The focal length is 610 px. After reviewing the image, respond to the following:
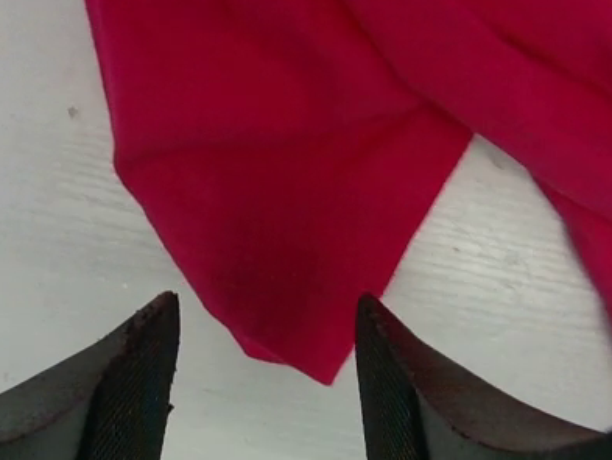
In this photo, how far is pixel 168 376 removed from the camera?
0.439 ft

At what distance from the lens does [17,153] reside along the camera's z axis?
0.174m

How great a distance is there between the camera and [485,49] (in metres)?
0.133

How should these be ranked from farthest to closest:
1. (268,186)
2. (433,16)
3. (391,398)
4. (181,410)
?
(181,410)
(268,186)
(433,16)
(391,398)

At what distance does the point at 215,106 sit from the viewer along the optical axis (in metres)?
0.148

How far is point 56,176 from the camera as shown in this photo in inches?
6.94

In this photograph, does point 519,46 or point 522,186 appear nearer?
point 519,46

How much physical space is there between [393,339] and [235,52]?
0.075m

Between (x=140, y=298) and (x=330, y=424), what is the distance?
0.074 m

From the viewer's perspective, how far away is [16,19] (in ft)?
0.533

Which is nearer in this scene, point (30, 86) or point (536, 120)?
point (536, 120)

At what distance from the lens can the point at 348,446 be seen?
20.2cm

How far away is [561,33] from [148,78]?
9.6cm

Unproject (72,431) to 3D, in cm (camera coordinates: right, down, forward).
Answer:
(-2.9, 2.5, 7.4)

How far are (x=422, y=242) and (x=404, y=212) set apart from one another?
0.013 meters

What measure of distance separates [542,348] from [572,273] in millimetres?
26

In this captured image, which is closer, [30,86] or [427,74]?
[427,74]

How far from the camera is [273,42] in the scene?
13.9 centimetres

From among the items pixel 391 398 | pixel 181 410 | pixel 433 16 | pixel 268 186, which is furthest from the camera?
pixel 181 410

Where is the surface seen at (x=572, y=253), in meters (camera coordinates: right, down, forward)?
(0.077, 0.007, 0.177)

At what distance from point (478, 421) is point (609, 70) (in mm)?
100

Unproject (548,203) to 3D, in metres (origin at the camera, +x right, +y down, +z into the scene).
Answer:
(0.069, -0.007, 0.173)

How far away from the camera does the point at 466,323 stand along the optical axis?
0.610ft
